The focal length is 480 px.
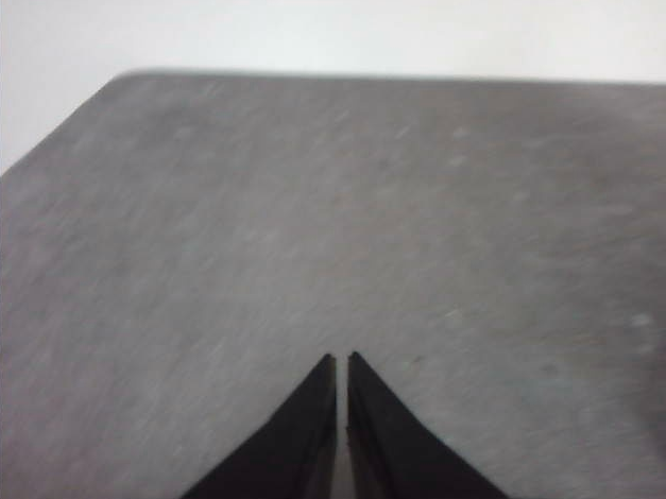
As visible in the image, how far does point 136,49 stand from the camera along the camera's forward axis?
668 mm

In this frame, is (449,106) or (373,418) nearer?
(373,418)

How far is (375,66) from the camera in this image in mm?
682

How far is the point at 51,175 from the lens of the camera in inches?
17.48

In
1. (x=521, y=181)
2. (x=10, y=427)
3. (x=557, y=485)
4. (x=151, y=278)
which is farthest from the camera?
(x=521, y=181)

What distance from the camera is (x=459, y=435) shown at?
236 millimetres

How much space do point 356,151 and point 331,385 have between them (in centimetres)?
41.3

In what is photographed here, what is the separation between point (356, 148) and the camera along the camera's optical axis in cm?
50.3

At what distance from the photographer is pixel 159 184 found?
0.434 m

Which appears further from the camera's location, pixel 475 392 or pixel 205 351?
pixel 205 351

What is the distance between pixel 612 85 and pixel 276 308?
64.4 centimetres

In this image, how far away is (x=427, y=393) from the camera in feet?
0.840

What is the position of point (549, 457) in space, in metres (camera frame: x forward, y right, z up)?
(0.228, 0.103, -0.099)

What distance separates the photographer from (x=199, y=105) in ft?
1.927

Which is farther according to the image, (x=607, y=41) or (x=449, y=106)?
(x=607, y=41)

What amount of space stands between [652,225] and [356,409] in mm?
400

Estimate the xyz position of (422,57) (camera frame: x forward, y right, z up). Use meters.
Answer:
(0.677, 0.125, 0.269)

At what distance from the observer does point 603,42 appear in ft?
2.188

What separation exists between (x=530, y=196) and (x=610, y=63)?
0.400m

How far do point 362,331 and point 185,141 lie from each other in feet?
1.042

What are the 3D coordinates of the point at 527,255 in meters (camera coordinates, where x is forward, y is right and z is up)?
(0.358, 0.145, -0.004)

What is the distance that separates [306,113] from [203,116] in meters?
0.119

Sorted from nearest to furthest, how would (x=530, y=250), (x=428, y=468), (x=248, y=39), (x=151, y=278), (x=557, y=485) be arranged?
(x=428, y=468), (x=557, y=485), (x=151, y=278), (x=530, y=250), (x=248, y=39)
